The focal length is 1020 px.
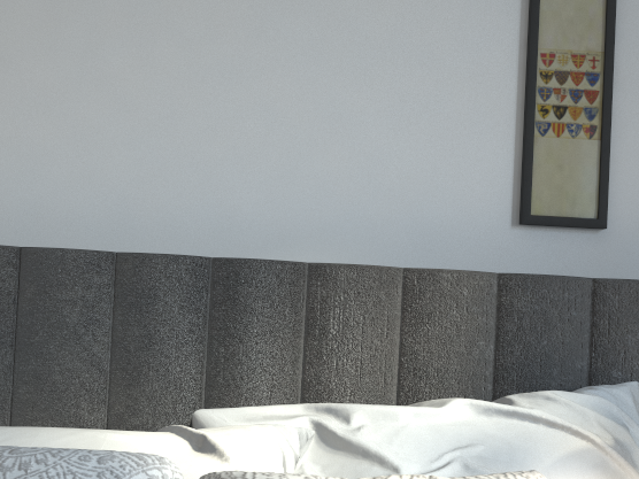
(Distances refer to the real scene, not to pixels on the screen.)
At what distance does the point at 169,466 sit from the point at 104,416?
49 cm

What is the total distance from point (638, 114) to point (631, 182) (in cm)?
13

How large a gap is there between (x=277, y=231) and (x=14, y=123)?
55 cm

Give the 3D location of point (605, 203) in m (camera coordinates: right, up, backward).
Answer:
(0.55, 0.07, -1.98)

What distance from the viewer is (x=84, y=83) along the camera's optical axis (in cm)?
198

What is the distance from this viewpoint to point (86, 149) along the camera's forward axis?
6.44 feet

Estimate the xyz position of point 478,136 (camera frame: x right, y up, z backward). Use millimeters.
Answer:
(307, 198, -2002)

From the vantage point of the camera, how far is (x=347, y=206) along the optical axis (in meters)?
1.97

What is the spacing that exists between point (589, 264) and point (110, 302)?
91 centimetres

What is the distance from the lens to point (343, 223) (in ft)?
6.46

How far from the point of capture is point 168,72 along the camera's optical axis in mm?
1986

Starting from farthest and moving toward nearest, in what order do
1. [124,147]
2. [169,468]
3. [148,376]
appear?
[124,147], [148,376], [169,468]

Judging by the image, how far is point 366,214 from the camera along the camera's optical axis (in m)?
1.97

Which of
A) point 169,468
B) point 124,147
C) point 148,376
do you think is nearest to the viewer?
point 169,468

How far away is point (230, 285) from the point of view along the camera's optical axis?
1.78 meters

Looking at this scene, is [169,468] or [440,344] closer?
[169,468]

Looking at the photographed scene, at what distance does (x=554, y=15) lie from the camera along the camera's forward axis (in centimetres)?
202

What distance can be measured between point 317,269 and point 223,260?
6.6 inches

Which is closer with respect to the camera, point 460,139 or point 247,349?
point 247,349

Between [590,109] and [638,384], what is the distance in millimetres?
548

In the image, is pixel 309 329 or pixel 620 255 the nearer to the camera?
pixel 309 329

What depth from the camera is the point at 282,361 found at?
1.77m

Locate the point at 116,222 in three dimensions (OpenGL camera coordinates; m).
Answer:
(-0.39, 0.03, -1.95)
